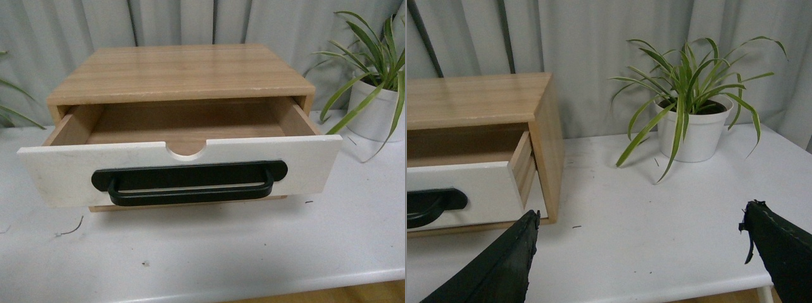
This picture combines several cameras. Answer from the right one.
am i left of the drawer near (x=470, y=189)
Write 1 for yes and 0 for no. 0
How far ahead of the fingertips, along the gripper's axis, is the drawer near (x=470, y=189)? 13.5 cm.
